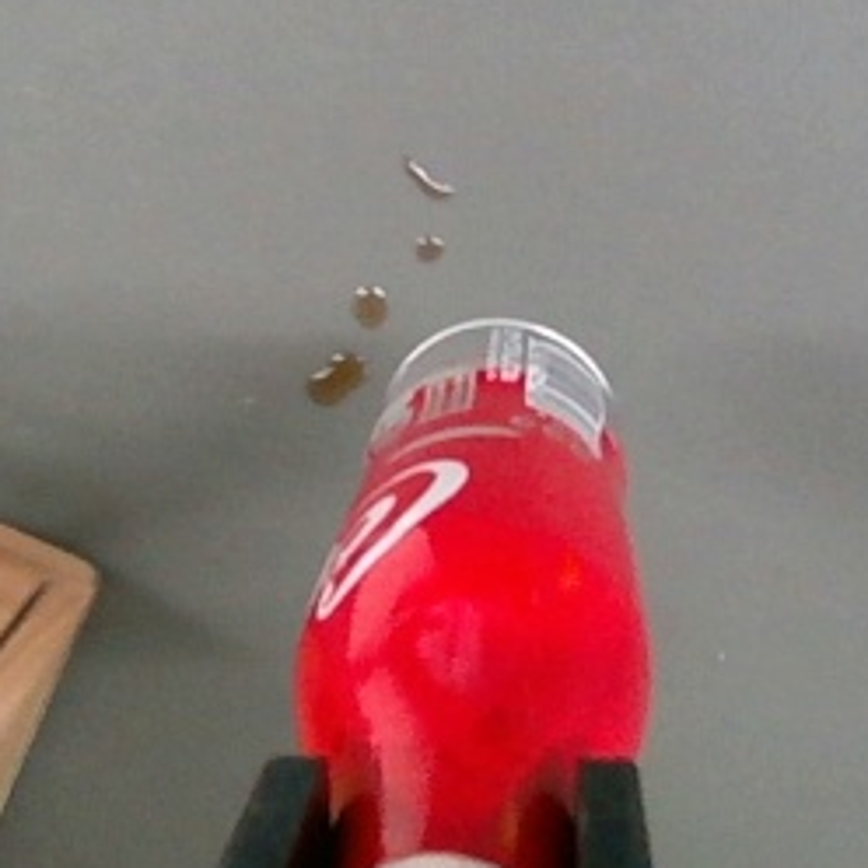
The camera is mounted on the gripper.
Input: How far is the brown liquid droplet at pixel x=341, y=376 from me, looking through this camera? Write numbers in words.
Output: forty-five centimetres
